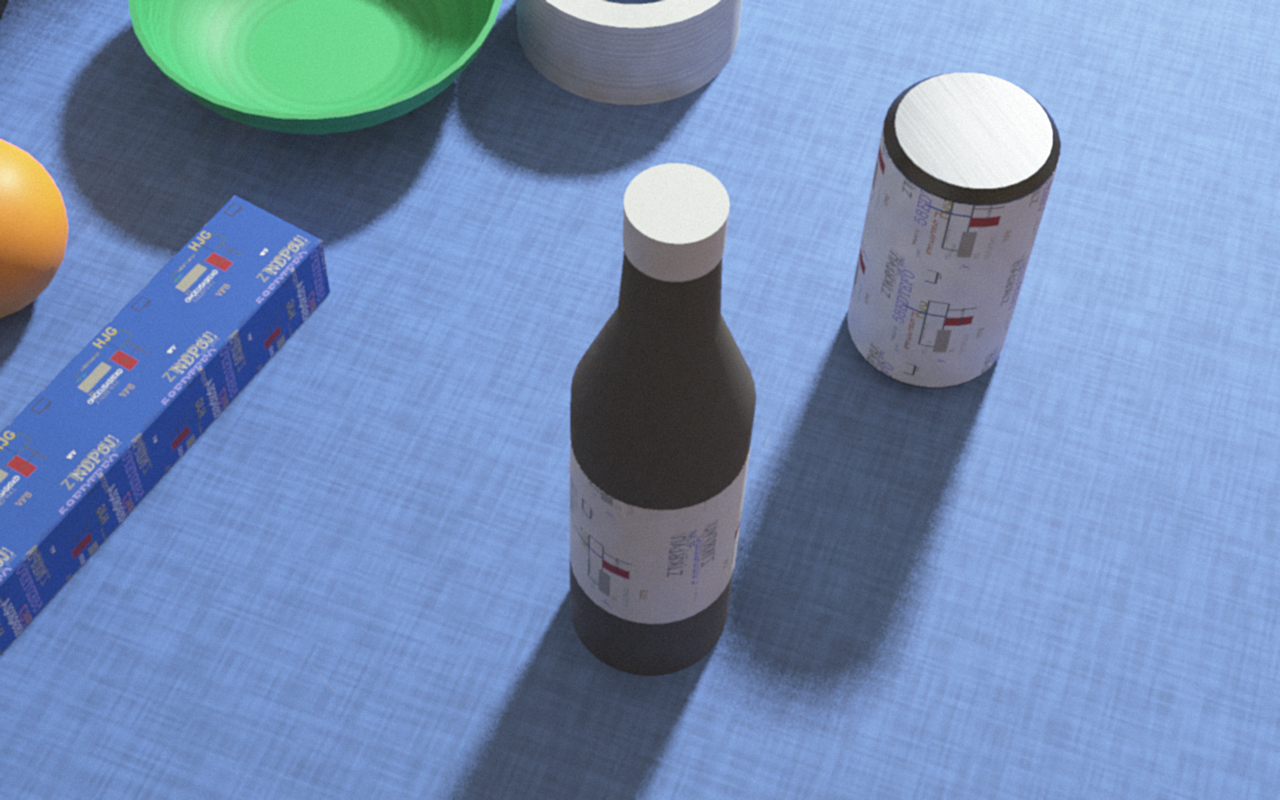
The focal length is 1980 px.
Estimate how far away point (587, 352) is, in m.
0.632
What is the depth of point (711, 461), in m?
0.624
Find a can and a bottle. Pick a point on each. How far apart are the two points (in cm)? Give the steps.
Can: pixel (950, 227), depth ≈ 72.8 cm
Bottle: pixel (660, 438), depth ≈ 61.4 cm
Offset across the image ≈ 13.1 cm
Depth offset = 72.8 − 61.4 = 11.4 cm
Total distance = √(offset across the image² + depth offset²) = √(13.1² + 11.4²) = 17.4 cm
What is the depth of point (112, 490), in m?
0.747
